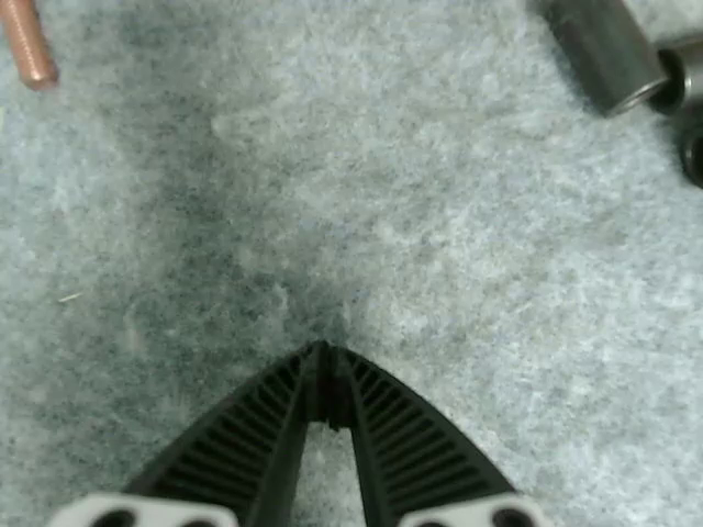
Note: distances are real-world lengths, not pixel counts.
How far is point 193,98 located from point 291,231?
0.158ft

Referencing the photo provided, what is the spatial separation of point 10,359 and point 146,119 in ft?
0.248

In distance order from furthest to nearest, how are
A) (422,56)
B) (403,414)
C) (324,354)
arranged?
(422,56) > (324,354) > (403,414)

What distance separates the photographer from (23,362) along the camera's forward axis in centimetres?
13.3

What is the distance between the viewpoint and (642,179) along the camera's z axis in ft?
0.444

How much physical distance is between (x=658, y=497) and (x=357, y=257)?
9.8 centimetres

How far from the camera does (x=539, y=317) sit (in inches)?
5.17

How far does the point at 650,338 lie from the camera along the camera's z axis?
5.11 inches

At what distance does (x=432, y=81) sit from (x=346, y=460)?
10.6 centimetres

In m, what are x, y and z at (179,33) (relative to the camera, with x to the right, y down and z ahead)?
(-0.054, -0.067, 0.145)

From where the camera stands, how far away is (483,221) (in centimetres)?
13.5

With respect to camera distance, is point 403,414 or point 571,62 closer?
point 403,414

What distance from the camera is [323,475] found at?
12.8 cm

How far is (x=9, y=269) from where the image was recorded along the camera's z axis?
13.7cm

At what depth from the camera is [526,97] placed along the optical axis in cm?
13.9

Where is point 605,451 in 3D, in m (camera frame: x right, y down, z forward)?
(0.061, 0.048, 0.127)

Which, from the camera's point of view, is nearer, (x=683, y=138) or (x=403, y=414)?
(x=403, y=414)

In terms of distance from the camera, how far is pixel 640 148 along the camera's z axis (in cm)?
13.7

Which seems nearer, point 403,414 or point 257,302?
point 403,414

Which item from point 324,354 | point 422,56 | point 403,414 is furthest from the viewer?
point 422,56

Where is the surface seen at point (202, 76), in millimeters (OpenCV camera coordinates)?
(-47, -54, 143)

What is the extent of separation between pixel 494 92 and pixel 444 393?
8.4cm

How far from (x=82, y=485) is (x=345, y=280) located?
0.086 m
